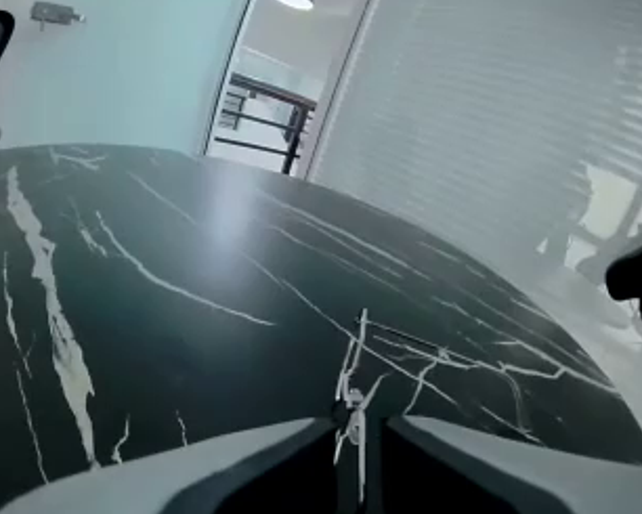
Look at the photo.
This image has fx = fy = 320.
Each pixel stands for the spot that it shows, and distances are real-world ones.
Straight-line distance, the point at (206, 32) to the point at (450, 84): 1283 millimeters.
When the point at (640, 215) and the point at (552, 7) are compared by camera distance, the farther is the point at (552, 7).
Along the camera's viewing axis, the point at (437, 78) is 624 millimeters out.
